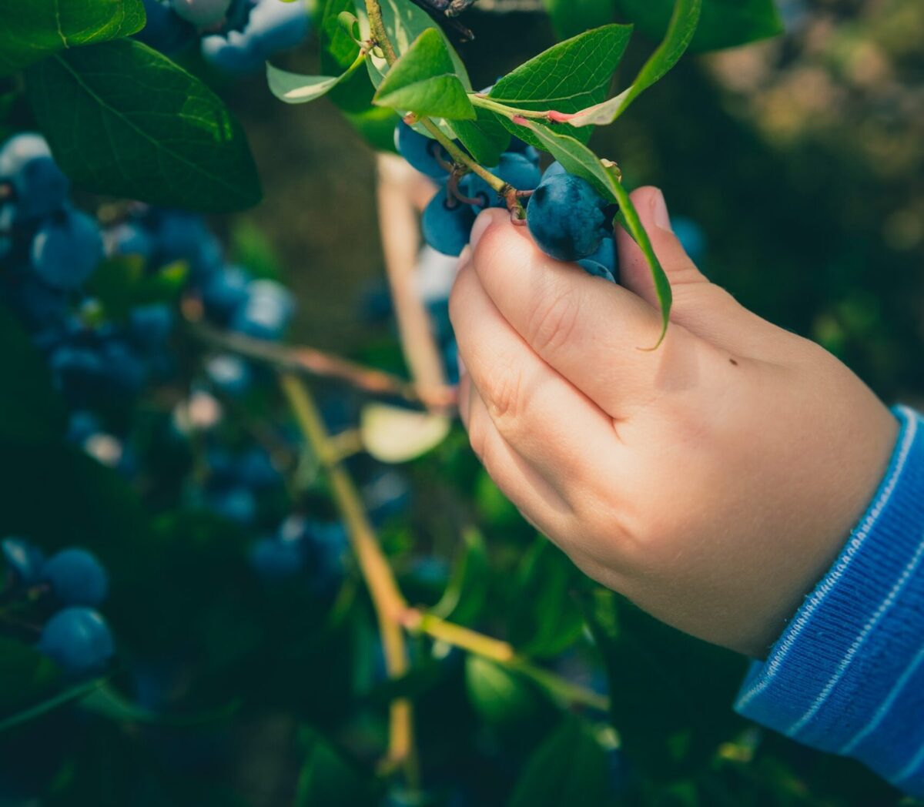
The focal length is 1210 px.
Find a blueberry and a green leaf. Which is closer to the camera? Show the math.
Blueberry: pixel (567, 217), depth ≈ 18.2 cm
Green leaf: pixel (142, 128), depth ≈ 21.9 cm
Depths: 18.2 < 21.9
Closer: blueberry
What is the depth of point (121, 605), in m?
0.282
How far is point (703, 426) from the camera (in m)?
0.195
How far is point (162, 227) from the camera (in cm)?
30.4
